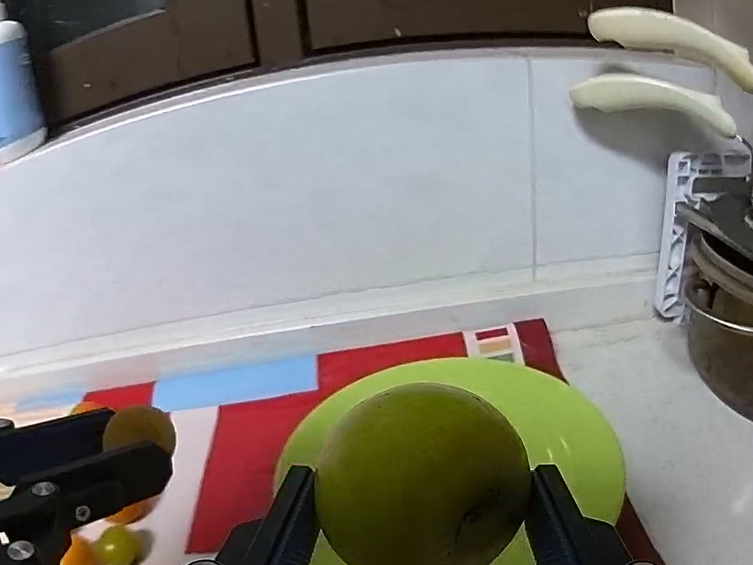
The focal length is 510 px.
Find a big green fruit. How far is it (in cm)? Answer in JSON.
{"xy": [421, 477], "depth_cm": 9.1}
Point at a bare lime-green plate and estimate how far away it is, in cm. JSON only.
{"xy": [563, 428], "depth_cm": 33.3}
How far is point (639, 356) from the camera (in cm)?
41.8
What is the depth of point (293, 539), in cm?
8.9
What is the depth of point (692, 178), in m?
0.372
